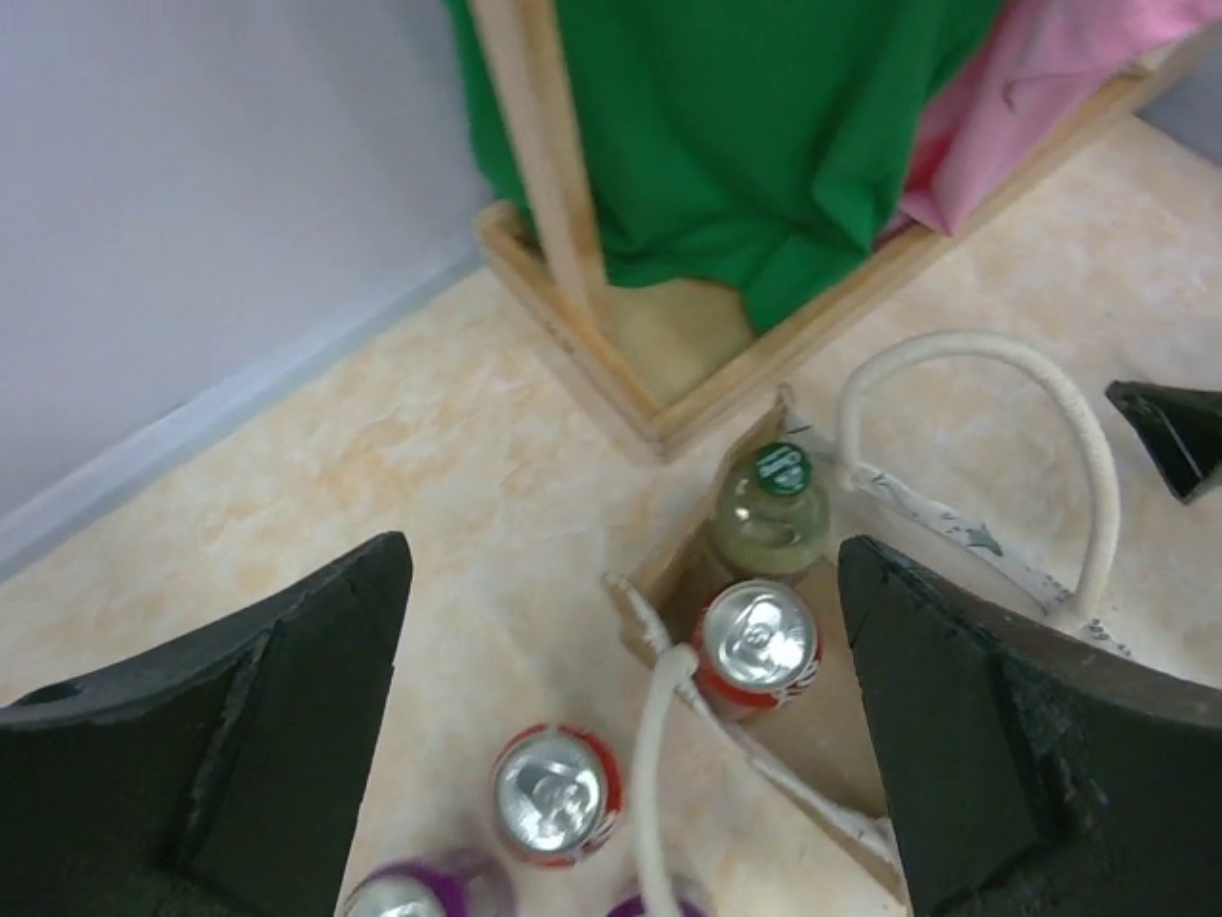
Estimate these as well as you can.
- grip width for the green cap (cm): 2.5
